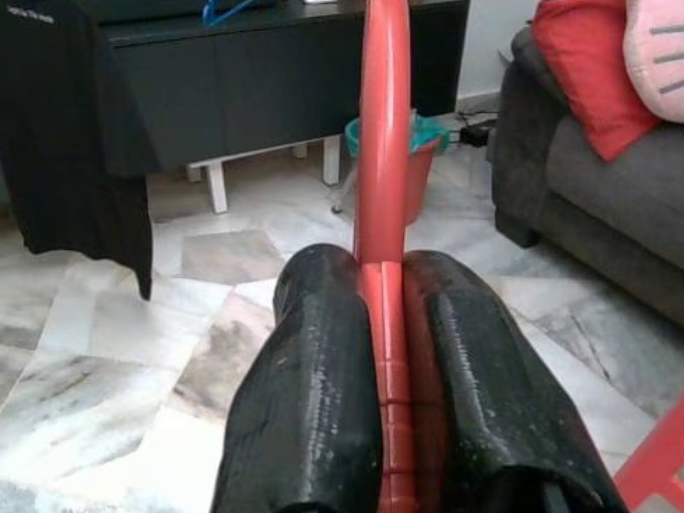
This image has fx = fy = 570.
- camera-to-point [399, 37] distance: 10.7 centimeters
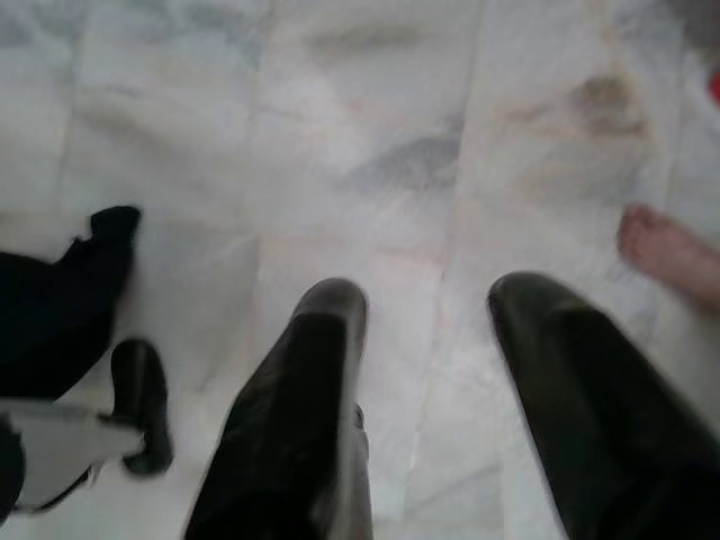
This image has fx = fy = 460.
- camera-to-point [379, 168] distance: 65.2 centimeters
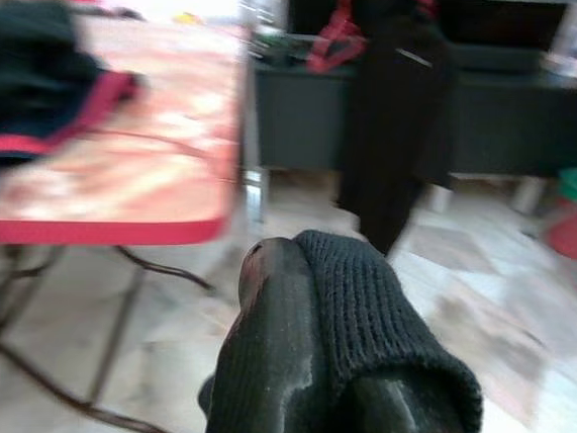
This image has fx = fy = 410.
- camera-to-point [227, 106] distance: 41.7 centimeters
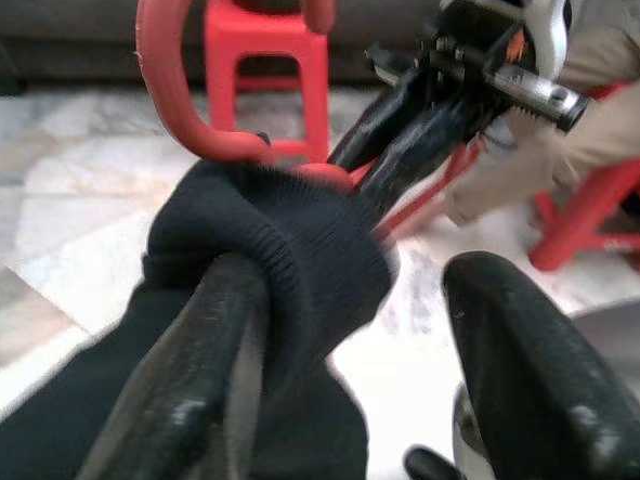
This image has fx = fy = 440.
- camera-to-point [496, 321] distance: 7.3 centimeters
